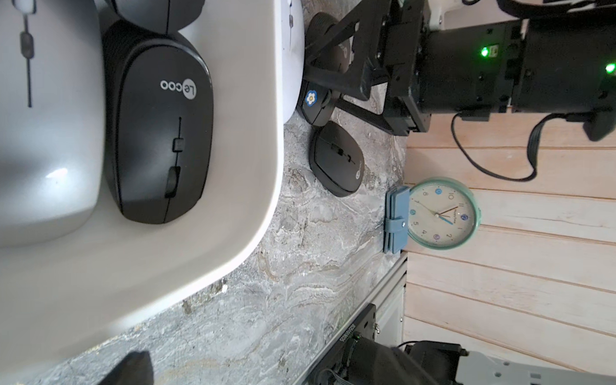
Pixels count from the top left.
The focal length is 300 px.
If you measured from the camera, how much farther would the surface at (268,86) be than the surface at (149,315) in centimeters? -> 5.0 cm
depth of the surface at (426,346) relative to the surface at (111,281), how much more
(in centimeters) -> 29.7 cm
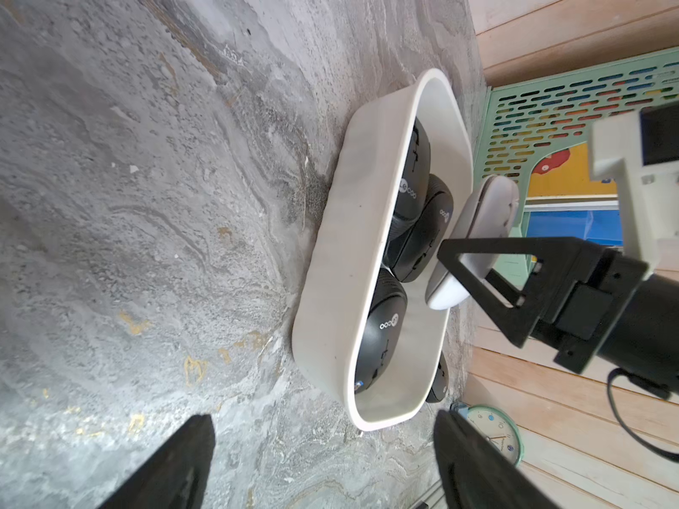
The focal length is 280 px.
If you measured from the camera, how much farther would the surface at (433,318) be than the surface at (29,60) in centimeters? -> 19.2 cm
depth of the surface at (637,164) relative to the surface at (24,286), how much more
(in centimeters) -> 5.9 cm
